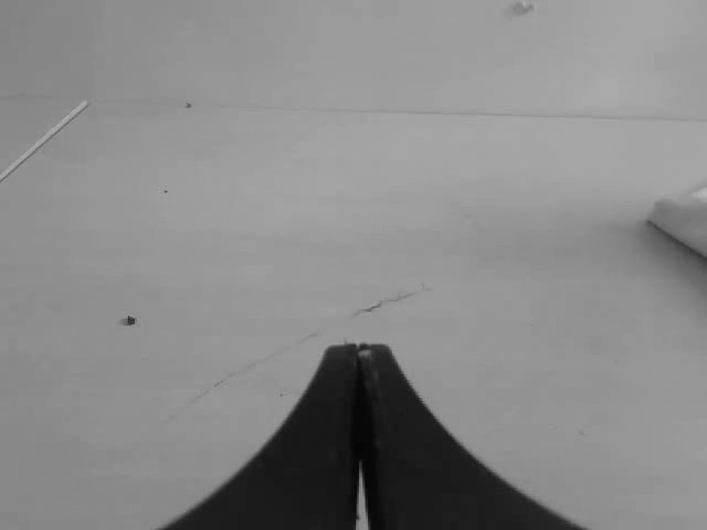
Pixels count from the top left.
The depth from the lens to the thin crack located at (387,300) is 39 cm.
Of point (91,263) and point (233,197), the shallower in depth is point (91,263).
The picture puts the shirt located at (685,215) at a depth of 45 cm.
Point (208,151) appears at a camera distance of 58 cm.
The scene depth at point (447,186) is 53 cm.
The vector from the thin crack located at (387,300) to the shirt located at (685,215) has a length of 26 cm.
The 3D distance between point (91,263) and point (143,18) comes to 32 cm.
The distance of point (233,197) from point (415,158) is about 19 cm.
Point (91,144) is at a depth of 59 cm.
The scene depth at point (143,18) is 60 cm.
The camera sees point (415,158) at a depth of 57 cm.
